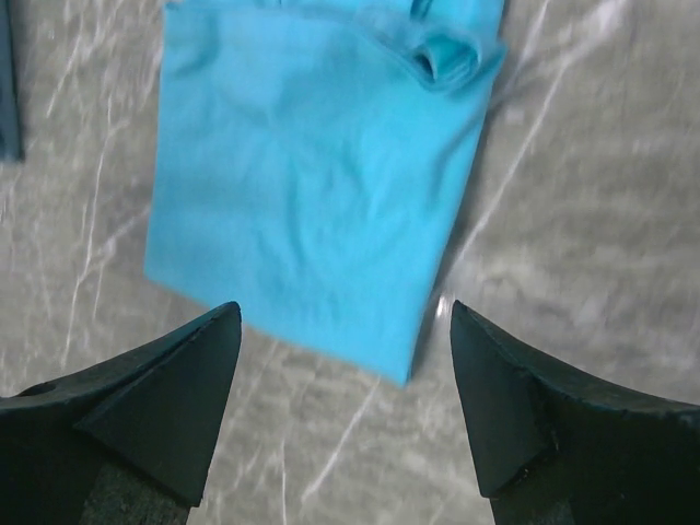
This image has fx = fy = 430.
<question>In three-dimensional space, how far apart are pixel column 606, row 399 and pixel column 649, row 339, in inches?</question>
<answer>6.7</answer>
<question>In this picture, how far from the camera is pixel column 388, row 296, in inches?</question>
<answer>9.4</answer>
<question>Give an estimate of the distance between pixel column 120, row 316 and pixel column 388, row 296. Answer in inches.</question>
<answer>10.6</answer>
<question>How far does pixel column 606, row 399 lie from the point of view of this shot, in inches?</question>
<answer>2.7</answer>
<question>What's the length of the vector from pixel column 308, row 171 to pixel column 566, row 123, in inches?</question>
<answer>5.5</answer>
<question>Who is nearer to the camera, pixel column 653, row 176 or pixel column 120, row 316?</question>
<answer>pixel column 653, row 176</answer>
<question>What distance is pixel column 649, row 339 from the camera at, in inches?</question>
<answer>8.0</answer>
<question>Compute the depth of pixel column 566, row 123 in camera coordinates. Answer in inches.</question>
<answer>8.0</answer>
